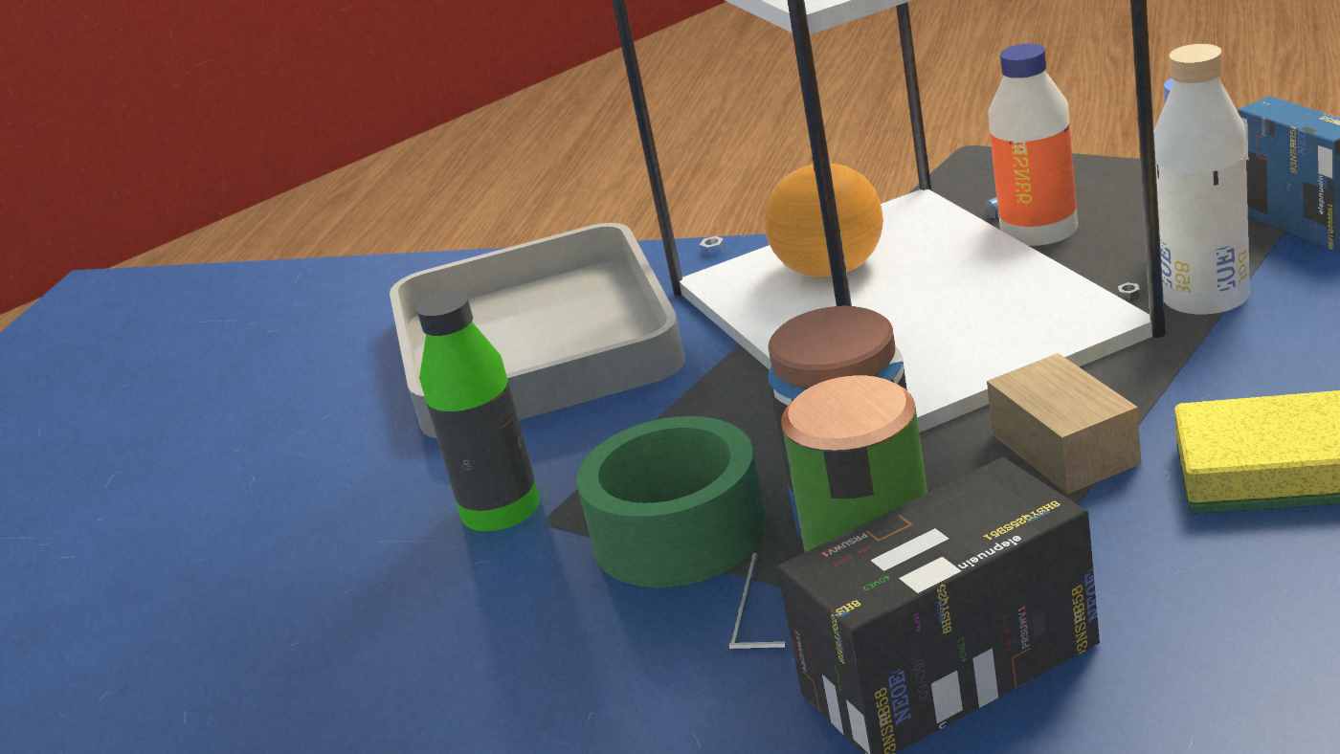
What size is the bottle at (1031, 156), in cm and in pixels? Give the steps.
True span: about 14.1 cm
Edge pixels: (1021, 44), (1040, 244)
Apparent span = sqrt((1040 - 1021)^2 + (244 - 44)^2) = 201 px
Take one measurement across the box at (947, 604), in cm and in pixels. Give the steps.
True span: about 15.4 cm
Edge pixels: (798, 677), (1089, 536)
Apparent span = sqrt((1089 - 798)^2 + (677 - 536)^2) = 323 px
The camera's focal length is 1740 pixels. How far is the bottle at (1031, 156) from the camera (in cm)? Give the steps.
Depth = focal length * true span / apparent span = 1740 * 14.1 / 201 = 122.1 cm
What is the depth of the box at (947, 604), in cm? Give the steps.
Depth = focal length * true span / apparent span = 1740 * 15.4 / 323 = 83.0 cm
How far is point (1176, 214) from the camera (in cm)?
107.8
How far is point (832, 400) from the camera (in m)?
0.860
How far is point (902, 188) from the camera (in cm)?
358.8
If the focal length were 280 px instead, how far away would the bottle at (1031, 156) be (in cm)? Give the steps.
Depth = focal length * true span / apparent span = 280 * 14.1 / 201 = 19.6 cm
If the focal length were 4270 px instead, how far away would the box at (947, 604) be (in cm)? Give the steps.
Depth = focal length * true span / apparent span = 4270 * 15.4 / 323 = 203.6 cm
